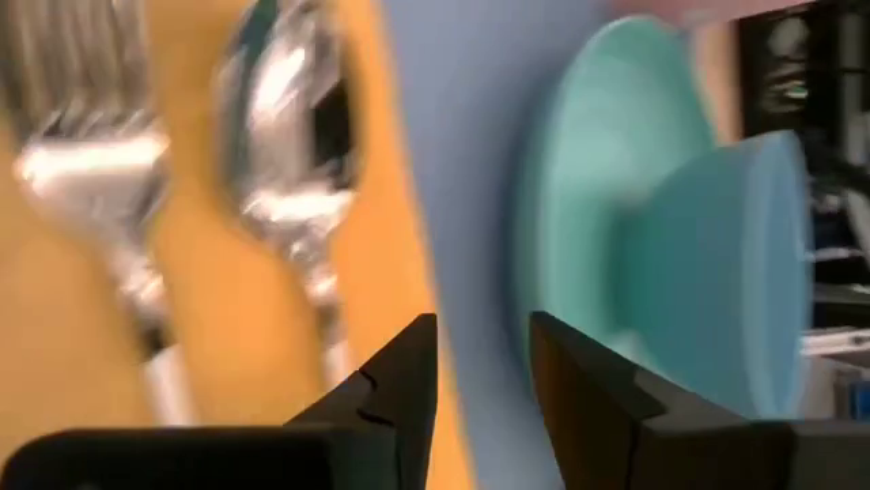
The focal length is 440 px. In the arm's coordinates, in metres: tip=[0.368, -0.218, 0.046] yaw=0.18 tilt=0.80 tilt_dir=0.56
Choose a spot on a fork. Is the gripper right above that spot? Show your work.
Fork: at (91, 138)
Going straight down, the gripper lands at: (354, 296)
Offset right in the image ≈ -0.070 m
Offset up in the image ≈ 0.045 m
Image right, in the arm's axes = (cos(yaw), sin(yaw)) = (cos(0.18), sin(0.18)) = (0.984, 0.179)
Image up, in the arm's axes = (-sin(yaw), cos(yaw)) = (-0.179, 0.984)
Move = offset right × image right + offset up × image up = -0.070 × (0.984, 0.179) + 0.045 × (-0.179, 0.984) = (-0.077, 0.032) m
New position = tip + move = (0.368, -0.218) + (-0.077, 0.032) = (0.291, -0.186) m
Distance to move = √((-0.077)² + 0.032²) = 0.083 m
Lined up (within 0.02 m)? 0.083 ≥ 0.02, so no
